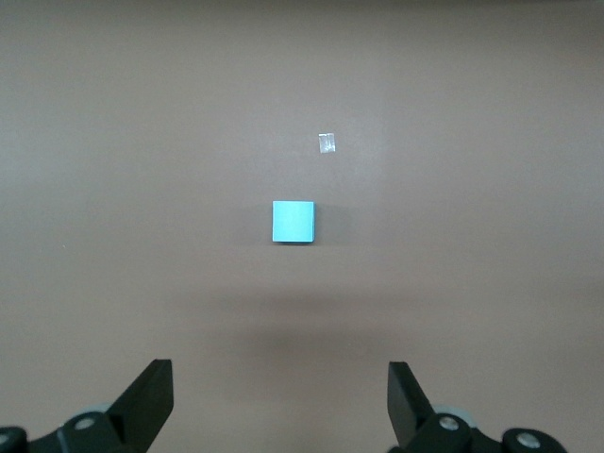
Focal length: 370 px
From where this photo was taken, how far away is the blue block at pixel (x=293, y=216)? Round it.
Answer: 0.54 metres
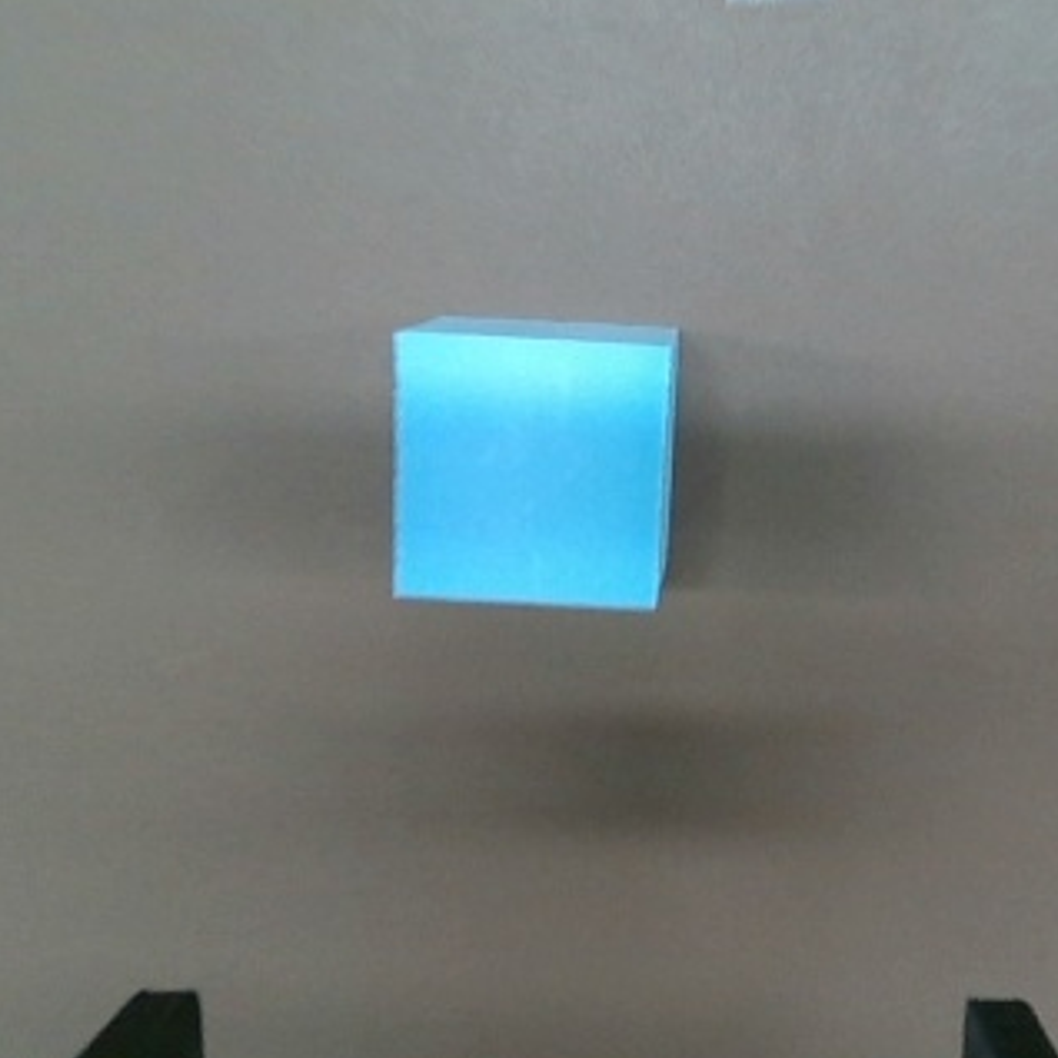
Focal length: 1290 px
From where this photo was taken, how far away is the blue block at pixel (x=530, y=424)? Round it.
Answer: 0.28 metres
